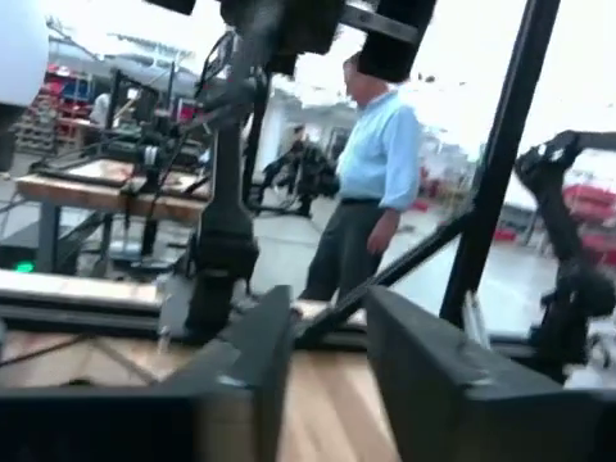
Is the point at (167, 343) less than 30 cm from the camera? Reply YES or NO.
NO
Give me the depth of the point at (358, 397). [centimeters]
Maybe 49.3 cm.
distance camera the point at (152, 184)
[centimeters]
155.8 cm from the camera.
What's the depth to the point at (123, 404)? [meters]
About 0.034 m.
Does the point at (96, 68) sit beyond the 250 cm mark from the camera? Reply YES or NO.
YES
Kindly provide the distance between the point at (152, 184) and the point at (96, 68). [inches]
Looks like 167.0 in.
